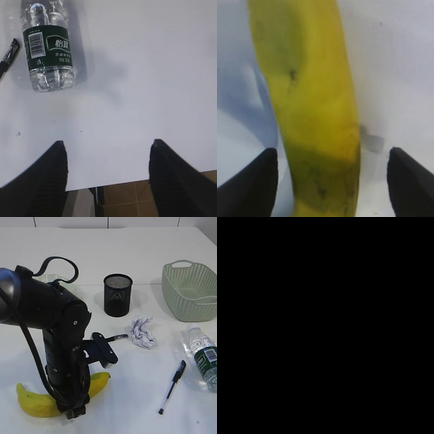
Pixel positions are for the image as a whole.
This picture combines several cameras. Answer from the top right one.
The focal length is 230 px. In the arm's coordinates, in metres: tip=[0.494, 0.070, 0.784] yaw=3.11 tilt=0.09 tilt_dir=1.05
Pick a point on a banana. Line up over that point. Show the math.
Banana: pixel (310, 93)
Spot straight below the gripper: (333, 171)
Error right in the image ≈ -0.009 m
Error up in the image ≈ 0.052 m
Image right, in the arm's axes = (cos(yaw), sin(yaw)) = (cos(3.11), sin(3.11)) = (-1.000, 0.032)
Image up, in the arm's axes = (-sin(yaw), cos(yaw)) = (-0.032, -1.000)
Move = error right × image right + error up × image up = -0.009 × (-1.000, 0.032) + 0.052 × (-0.032, -1.000) = (0.007, -0.052) m
Goal = tip + move = (0.494, 0.070) + (0.007, -0.052) = (0.501, 0.018) m
Length of the move = √(0.007² + (-0.052)²) = 0.052 m
Lined up already (within 0.02 m)? 0.052 ≥ 0.02, so no
